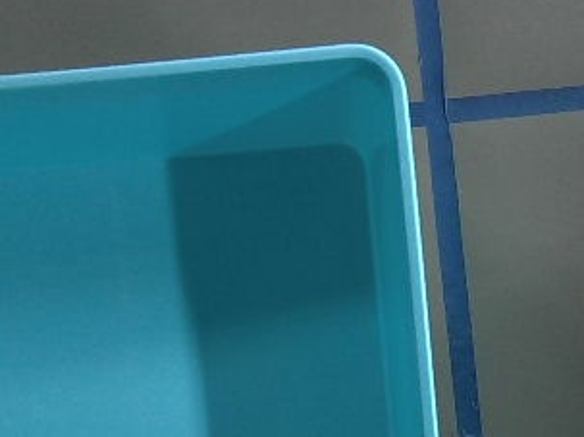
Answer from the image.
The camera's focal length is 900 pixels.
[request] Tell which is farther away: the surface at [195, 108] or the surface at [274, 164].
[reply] Farther: the surface at [274, 164]
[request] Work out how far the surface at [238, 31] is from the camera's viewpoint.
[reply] Approximately 14.7 in.
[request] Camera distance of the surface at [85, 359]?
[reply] The depth is 14.3 in.
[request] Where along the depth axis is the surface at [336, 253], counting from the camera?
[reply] Depth: 14.2 in.
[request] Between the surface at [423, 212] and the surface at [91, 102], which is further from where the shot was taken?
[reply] It's the surface at [423, 212].
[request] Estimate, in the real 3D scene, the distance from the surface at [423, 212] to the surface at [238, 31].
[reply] ~4.1 in
